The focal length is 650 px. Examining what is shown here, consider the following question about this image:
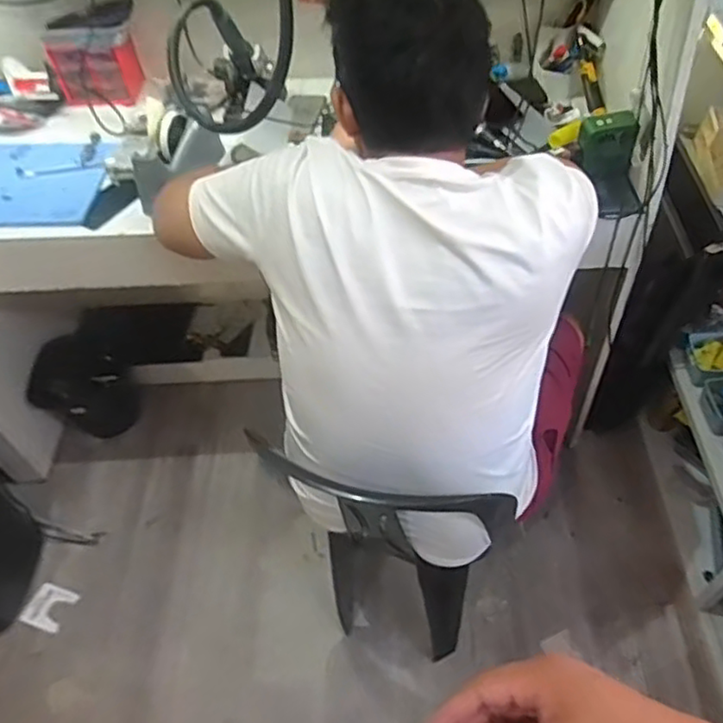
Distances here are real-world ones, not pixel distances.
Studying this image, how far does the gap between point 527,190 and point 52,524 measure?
1.43m

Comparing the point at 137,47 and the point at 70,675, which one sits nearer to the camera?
the point at 137,47

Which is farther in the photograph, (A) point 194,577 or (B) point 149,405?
(B) point 149,405

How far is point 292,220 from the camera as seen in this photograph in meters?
0.81

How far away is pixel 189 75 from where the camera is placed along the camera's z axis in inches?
52.71

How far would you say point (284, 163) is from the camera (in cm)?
83.4

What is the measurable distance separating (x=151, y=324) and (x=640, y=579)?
4.746 ft

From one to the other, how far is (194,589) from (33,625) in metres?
0.33

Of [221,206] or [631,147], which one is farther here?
[631,147]

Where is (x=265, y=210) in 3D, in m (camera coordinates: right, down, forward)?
(-0.118, -0.196, 0.845)

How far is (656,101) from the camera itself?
0.94 m

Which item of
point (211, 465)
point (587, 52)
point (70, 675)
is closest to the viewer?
point (587, 52)

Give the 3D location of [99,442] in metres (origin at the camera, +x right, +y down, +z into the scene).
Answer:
(-0.666, 0.202, 1.819)

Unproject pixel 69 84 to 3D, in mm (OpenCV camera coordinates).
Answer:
(-545, -531, 1292)

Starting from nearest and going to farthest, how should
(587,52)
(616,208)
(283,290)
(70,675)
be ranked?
1. (283,290)
2. (616,208)
3. (587,52)
4. (70,675)

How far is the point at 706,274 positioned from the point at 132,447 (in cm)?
148.7

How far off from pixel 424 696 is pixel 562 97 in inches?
50.68

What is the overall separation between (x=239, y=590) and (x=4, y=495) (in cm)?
54.2

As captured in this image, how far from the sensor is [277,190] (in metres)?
0.83

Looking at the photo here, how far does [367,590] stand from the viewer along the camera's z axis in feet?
4.79

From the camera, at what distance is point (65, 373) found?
180.4 centimetres

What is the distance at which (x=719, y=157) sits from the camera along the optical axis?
52.33 inches

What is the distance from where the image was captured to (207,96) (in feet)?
4.41
